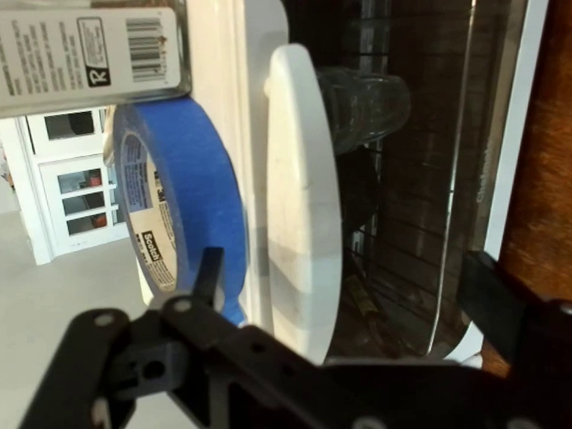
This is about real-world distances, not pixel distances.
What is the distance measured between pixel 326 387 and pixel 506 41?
23.3 centimetres

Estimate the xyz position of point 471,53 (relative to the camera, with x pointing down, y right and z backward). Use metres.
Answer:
(-0.093, 0.107, -0.262)

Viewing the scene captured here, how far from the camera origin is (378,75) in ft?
0.83

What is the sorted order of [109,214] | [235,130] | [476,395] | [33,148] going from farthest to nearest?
[109,214] > [33,148] > [235,130] > [476,395]

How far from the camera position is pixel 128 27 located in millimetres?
159

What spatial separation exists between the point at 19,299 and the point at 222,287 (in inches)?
78.22

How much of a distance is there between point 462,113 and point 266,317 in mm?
175

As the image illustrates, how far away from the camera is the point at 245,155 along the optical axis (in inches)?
6.57

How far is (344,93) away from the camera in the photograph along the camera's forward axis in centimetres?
23.6

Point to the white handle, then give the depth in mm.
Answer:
(305,202), 146 mm

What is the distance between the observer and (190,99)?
186 mm

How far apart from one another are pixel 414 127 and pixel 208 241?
7.60 inches

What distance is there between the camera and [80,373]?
87mm

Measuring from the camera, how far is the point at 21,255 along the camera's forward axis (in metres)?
1.95

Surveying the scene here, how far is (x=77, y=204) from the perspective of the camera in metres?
1.88

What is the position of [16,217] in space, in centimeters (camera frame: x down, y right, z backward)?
(1.6, -135.6, -212.1)

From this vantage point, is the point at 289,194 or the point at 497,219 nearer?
the point at 289,194

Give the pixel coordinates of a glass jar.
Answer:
[75, 56]

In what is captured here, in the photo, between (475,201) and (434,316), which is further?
(434,316)
